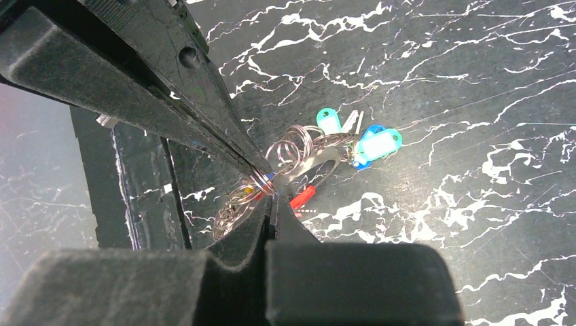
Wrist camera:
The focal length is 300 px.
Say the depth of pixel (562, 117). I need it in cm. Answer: It's roughly 25.5cm from the lens.
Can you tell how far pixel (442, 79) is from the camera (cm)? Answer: Depth: 28.2cm.
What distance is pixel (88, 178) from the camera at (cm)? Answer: The camera is 37.8cm from pixel (88, 178).
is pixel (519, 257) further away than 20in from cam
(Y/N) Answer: N
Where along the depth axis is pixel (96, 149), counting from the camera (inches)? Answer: The camera is 14.9in from pixel (96, 149).
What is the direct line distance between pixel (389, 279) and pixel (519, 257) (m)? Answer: approx 0.301m
